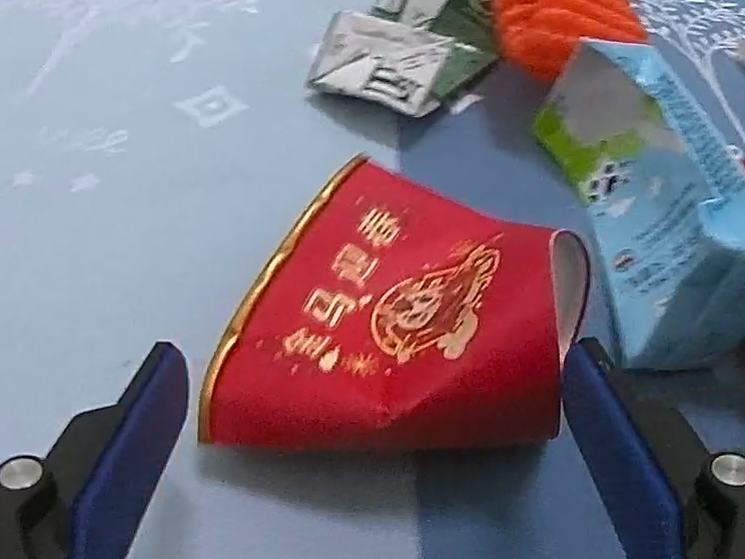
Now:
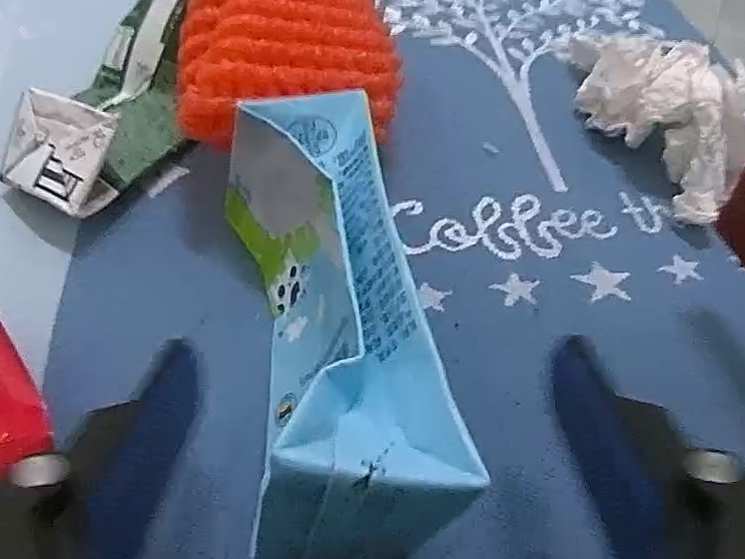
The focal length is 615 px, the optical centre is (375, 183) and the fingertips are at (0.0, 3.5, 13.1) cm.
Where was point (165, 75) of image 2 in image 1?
[450, 20]
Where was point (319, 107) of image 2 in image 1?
[626, 52]
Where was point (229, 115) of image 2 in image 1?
[566, 48]
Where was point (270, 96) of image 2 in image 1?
[594, 38]
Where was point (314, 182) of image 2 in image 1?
[640, 100]
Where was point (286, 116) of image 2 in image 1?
[612, 53]
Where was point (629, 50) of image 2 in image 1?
out of view
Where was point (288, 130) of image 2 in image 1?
[618, 62]
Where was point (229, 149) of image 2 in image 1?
[558, 75]
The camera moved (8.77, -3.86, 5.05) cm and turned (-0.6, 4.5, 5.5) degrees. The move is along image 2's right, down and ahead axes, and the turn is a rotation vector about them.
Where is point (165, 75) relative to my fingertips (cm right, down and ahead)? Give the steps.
In image 1: (450, 20)
Lens distortion: small
Corrected for the turn = (450, 20) rotated by (0.6, -4.5, -5.5) degrees = (385, 10)
Shift in x = 385 - 165 = 220 px
Pixels from centre = 385 - 375 = 10 px
Depth = (focal length × move right - pixels from centre × move ahead) / shift = (615 × 8.77 - 10 × 5.05) / 220 = (5393.55 - 50.5) / 220 = 5343.05 / 220 = 24.3 cm
Right of the camera ≈ -8.7 cm
Down from the camera ≈ -4.5 cm
Offset = (right, down, depth) - fingertips = (-8.7, -4.5, 24.3) - (0.0, 3.5, 13.1) = (-8.7, -8.0, 11.2) cm
Between the fingers? no
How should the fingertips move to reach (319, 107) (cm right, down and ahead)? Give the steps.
In image 1: (626, 52)
Lens distortion: too large to triangulate
Estimated depth ≈ 16.5 cm
Right of the camera = (x - centre x) × depth / focal length = (319 - 375) × 16.5 / 615 = -1.5 cm
Down from the camera = (y - centre y) × depth / focal length = (107 - 183) × 16.5 / 615 = -2.0 cm
Offset = (right, down, depth) - fingertips = (-1.5, -2.0, 16.5) - (0.0, 3.5, 13.1) = (-1.5, -5.5, 3.4) cm
Between the fingers? no
